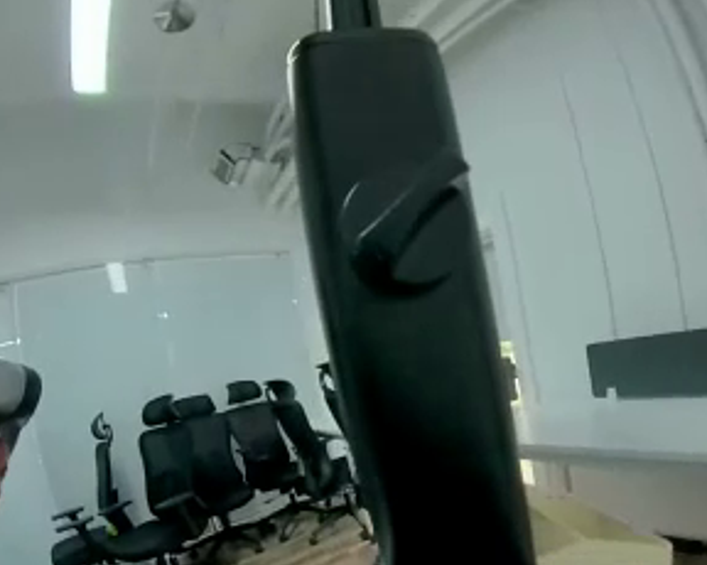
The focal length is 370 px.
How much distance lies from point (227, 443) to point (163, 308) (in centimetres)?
123.4

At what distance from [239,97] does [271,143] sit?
0.713 meters

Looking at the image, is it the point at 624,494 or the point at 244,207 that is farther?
the point at 244,207

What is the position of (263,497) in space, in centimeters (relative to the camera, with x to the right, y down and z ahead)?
(-83.5, 170.0, 278.8)

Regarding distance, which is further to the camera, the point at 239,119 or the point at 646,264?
the point at 239,119

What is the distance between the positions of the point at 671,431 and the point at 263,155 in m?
3.623

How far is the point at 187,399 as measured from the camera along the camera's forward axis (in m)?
2.853

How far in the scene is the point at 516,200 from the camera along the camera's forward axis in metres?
1.754

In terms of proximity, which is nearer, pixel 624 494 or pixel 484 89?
pixel 624 494

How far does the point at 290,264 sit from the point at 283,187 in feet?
2.276

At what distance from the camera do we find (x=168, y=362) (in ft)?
9.912

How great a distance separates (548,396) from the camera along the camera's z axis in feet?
5.026

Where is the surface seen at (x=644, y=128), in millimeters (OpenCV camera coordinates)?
(1058, -696, 1210)

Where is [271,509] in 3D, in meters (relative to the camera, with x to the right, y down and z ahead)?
(-0.786, 1.810, 2.762)

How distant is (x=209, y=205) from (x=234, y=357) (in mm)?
1408

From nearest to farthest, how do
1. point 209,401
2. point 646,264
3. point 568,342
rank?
point 646,264 < point 568,342 < point 209,401

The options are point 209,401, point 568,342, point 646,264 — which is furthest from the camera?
point 209,401

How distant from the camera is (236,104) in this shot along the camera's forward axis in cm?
380.1

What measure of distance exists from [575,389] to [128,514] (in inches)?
128.99

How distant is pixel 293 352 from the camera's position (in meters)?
3.453

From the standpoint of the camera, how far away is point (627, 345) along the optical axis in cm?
116.7

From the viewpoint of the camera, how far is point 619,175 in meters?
1.300

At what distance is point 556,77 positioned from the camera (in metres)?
1.576
